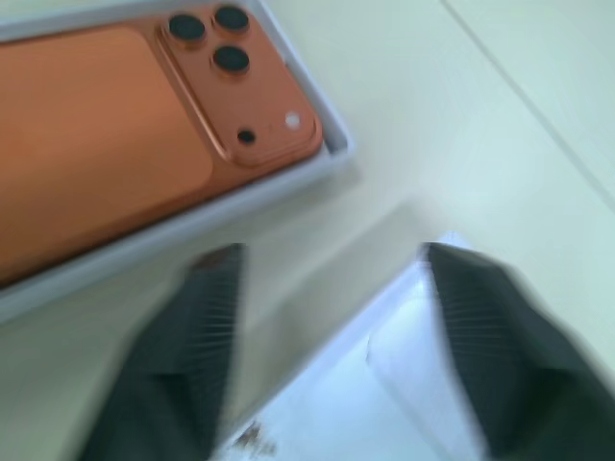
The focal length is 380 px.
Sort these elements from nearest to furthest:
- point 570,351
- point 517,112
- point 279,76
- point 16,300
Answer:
point 570,351 < point 16,300 < point 279,76 < point 517,112

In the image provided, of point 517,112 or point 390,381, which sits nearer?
point 390,381

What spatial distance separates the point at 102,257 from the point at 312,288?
7.4 cm

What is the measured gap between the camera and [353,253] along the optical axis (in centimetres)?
15.8

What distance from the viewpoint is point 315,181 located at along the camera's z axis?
0.165 metres

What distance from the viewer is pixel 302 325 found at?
14.0cm

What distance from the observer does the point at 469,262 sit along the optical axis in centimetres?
8.3

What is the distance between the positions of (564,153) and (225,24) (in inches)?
8.15

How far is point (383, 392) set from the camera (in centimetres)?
14.0

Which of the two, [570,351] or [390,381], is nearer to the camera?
[570,351]

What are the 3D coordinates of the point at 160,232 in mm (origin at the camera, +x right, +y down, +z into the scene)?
(-48, 1, 128)

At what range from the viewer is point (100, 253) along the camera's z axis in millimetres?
119

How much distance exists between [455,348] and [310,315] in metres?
0.067

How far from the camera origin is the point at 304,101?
6.25 inches

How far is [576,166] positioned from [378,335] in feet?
0.575

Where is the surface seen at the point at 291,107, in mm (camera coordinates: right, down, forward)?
(-5, -51, 156)

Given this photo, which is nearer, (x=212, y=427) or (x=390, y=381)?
(x=212, y=427)

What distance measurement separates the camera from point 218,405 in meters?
0.076

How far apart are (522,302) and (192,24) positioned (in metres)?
0.151

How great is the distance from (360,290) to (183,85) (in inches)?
4.25

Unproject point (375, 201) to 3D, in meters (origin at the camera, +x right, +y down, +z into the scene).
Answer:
(0.033, -0.013, 0.171)

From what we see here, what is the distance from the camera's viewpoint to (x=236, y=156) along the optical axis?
0.142 m

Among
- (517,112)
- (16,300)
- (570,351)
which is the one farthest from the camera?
(517,112)
